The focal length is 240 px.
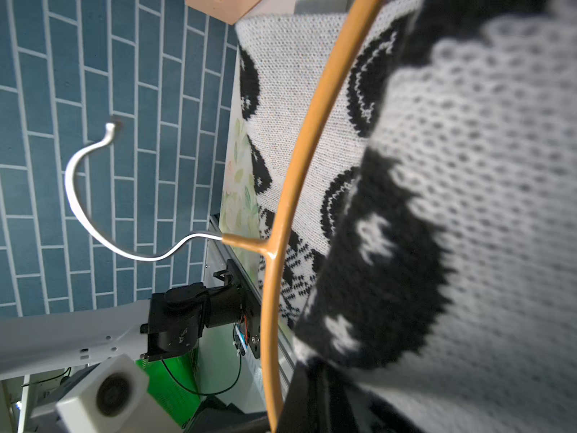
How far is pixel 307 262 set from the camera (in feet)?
0.67

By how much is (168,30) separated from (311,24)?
49.0 centimetres

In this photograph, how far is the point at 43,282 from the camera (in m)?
0.57

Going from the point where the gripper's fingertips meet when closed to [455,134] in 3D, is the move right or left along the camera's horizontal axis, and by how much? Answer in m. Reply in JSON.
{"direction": "right", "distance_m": 0.024}

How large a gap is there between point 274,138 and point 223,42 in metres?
0.47

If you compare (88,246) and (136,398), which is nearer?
(136,398)

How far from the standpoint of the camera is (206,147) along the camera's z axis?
0.62 meters

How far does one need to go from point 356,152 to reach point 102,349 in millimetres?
387

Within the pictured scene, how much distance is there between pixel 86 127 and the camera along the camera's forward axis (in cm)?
51.4

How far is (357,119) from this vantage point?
0.495 feet

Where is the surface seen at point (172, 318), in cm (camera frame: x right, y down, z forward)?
(-16.5, 13.7, 36.1)

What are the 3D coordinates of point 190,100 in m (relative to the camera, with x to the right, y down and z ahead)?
(-0.217, -0.242, 0.570)

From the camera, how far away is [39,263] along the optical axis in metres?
0.56

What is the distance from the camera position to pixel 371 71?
14.1 centimetres

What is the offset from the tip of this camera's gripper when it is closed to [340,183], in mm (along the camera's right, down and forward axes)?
(28, -74, 73)

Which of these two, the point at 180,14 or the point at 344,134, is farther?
the point at 180,14

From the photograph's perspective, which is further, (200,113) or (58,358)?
(200,113)

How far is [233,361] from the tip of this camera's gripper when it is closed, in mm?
482

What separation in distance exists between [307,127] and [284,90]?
5.45 inches

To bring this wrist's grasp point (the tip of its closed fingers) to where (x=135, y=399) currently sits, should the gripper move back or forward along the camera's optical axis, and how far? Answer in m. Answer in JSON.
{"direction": "forward", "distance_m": 0.059}

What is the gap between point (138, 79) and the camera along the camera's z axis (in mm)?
520

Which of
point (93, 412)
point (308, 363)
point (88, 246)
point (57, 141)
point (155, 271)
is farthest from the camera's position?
point (155, 271)

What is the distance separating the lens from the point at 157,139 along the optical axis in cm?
57.2

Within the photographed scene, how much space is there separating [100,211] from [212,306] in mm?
369

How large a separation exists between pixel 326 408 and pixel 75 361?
15.51 inches

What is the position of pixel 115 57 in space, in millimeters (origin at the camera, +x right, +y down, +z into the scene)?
(-323, -279, 494)

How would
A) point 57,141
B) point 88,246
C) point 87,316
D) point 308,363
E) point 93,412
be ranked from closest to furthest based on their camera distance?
point 308,363
point 93,412
point 87,316
point 57,141
point 88,246
